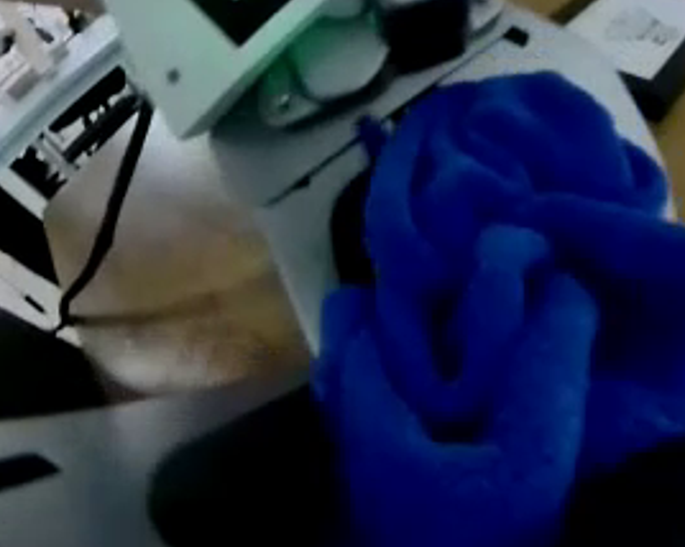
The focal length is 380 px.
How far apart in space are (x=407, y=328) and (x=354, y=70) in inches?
2.62

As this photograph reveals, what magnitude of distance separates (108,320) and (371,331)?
255mm

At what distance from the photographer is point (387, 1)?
2.87 inches

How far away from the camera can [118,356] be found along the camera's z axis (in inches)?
9.85

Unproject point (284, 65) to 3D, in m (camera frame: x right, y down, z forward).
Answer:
(-0.018, -0.055, 0.096)

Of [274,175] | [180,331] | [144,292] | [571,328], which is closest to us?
[571,328]

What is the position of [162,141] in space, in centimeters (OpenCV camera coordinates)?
(-19.6, -12.8, 39.0)

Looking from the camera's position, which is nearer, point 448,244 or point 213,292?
point 448,244

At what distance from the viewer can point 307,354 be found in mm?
188

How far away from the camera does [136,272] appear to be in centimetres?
28.8

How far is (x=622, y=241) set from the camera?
0.230 ft

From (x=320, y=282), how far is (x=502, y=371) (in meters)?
0.065

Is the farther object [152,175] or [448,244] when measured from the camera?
[152,175]

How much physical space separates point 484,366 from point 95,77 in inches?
54.57

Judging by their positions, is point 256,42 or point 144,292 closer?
point 256,42

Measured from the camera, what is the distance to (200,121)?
0.087 m

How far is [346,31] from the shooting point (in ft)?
0.294

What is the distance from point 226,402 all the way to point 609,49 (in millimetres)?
260

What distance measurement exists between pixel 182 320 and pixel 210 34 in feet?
0.632

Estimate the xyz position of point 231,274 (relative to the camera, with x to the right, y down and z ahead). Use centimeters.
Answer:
(-6.6, 0.2, 23.8)

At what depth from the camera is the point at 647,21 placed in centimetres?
16.4

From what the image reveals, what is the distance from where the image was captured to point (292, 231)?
12.1cm

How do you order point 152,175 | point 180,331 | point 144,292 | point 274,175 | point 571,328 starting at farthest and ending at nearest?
point 152,175
point 144,292
point 180,331
point 274,175
point 571,328
